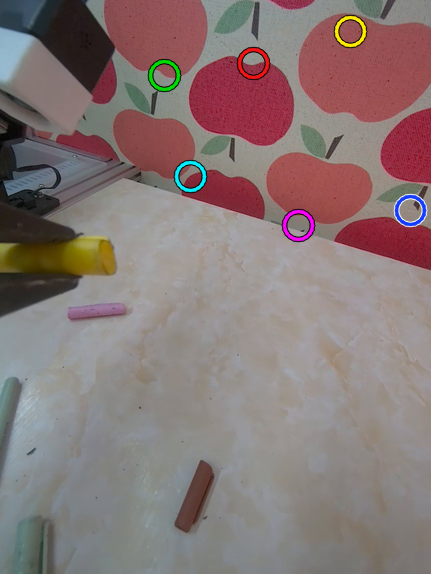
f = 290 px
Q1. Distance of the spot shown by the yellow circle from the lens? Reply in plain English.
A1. The camera is 37.7 cm from the spot shown by the yellow circle.

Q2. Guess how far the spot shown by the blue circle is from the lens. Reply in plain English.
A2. It's 51.6 cm away.

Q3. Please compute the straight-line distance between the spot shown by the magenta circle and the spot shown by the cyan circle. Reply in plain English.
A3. Best guess: 24.9 cm.

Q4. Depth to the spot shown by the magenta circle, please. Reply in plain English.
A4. I'd say 60.7 cm.

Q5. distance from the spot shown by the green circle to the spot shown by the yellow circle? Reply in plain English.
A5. About 30.4 cm apart.

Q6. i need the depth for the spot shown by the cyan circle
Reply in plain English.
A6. 61.5 cm from the camera.

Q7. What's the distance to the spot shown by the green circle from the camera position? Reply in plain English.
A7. I'd say 50.1 cm.

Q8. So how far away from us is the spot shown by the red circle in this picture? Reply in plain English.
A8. The depth is 44.2 cm.

